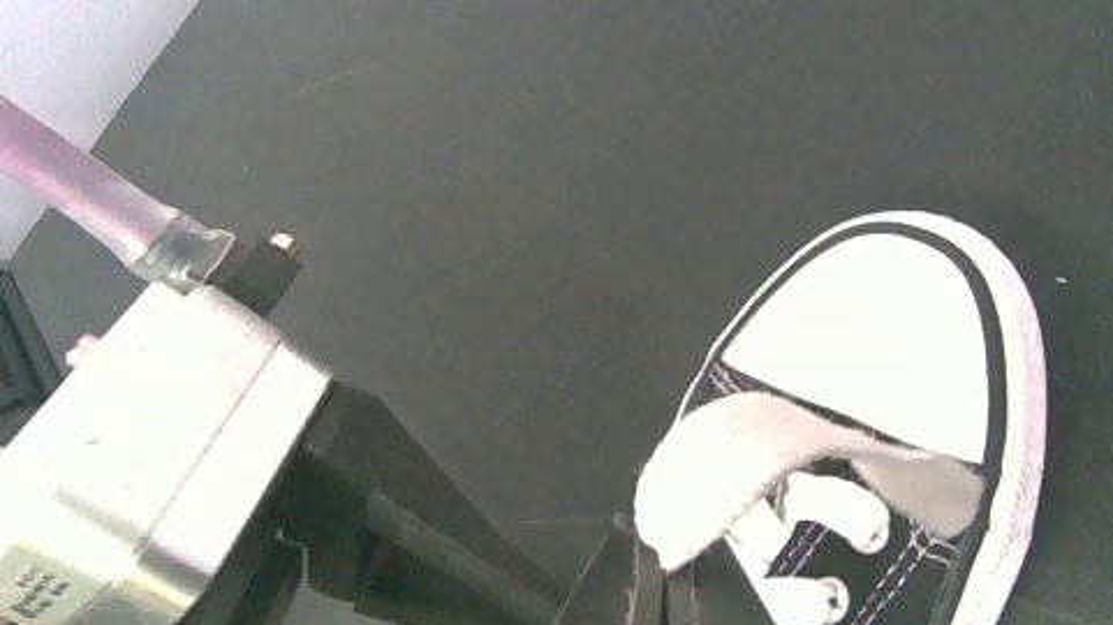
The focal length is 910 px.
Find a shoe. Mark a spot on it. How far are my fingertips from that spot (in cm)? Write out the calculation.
Where the fingertips would meet: at (664, 577), depth: about 9.6 cm
Shoe: at (887, 350), depth: about 20.1 cm
Forward = object depth - fingertip depth = 20.1 - 9.6 = 10.5 cm
Right of the fingertips: about 5.2 cm
Down from the fingertips: about -1.4 cm
Straight-line distance = sqrt(forward^2 + right^2 + down^2) = sqrt(10.5^2 + 5.2^2 + (-1.4)^2) = 11.8 cm
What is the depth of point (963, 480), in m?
0.187
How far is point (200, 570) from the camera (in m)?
0.112
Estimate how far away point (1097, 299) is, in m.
0.223
